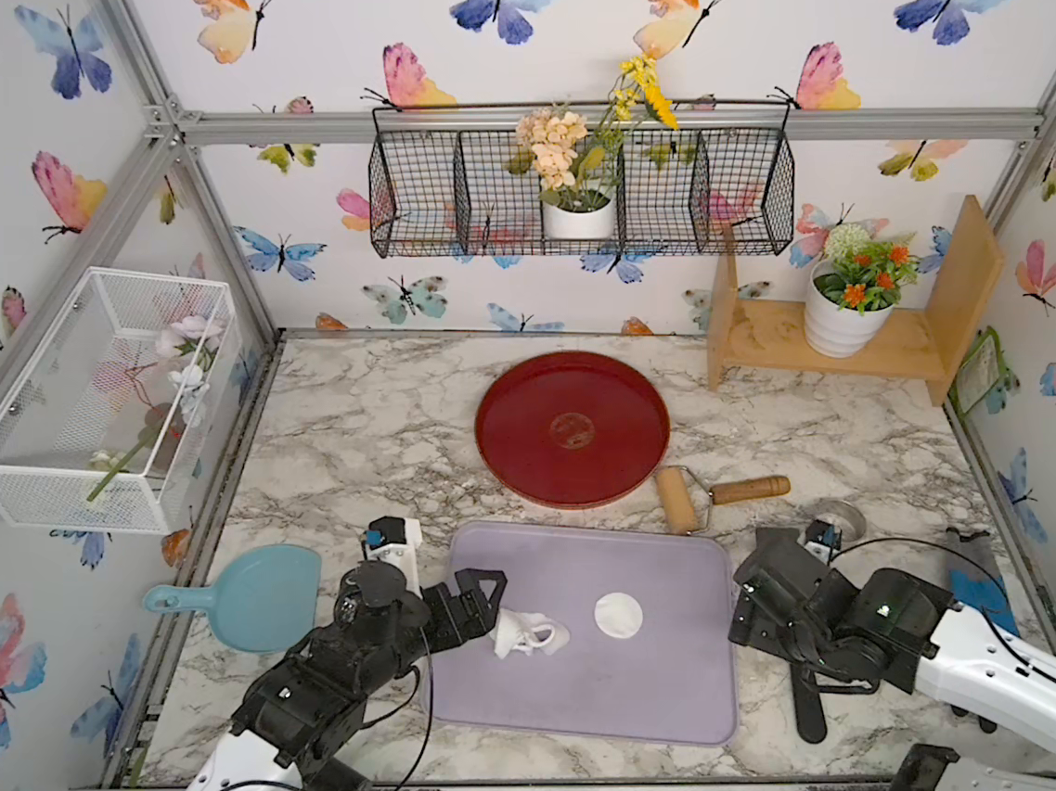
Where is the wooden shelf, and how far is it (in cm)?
(770, 338), 113.0 cm
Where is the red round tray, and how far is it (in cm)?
(569, 428), 110.5 cm
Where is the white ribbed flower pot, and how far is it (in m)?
(832, 331), 1.059 m
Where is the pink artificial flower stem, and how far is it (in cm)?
(190, 386), 71.7 cm
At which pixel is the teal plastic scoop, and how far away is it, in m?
(258, 599), 0.921 m
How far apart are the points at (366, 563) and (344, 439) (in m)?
0.50
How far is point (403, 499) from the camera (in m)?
1.03
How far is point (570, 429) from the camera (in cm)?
110.4
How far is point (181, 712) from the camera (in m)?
0.84
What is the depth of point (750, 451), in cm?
108.1
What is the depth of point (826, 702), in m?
0.84
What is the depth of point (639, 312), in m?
1.22
